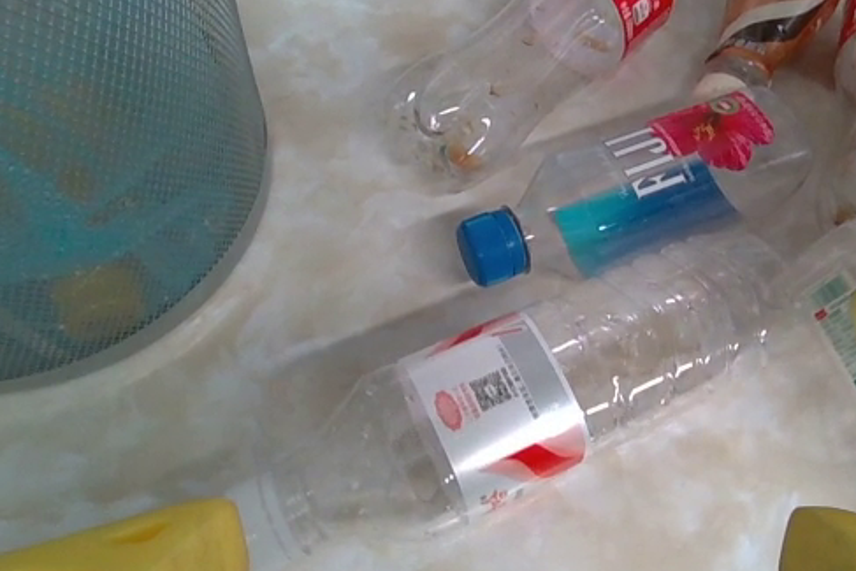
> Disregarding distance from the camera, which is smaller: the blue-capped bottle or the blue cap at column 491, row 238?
The blue cap.
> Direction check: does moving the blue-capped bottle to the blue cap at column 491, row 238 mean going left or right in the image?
Left.
